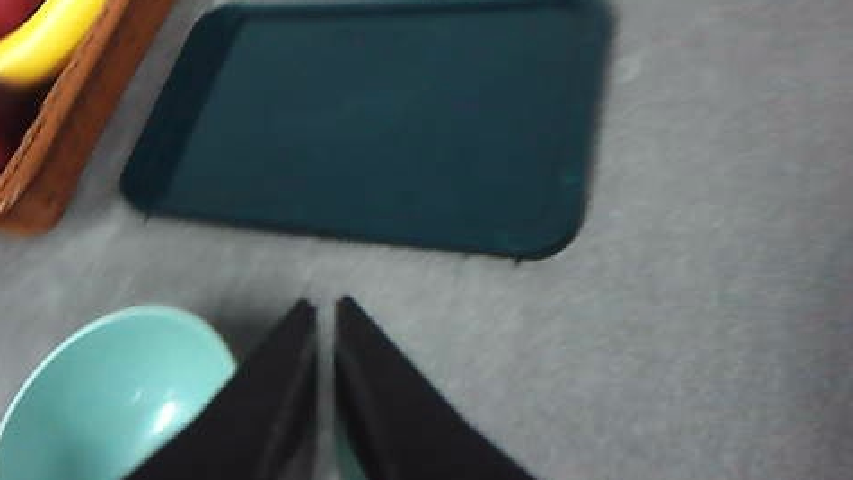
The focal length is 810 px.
Is the teal bowl at [83, 419] leftwards compared to the claw?
yes
How much further along its pointing direction must the tool tip go to reach the level of the teal bowl at [83, 419]?
20.0 centimeters
What is the vertical displacement of the teal bowl at [83, 419] from the gripper axis in the tool frame?
down by 19.0 centimeters
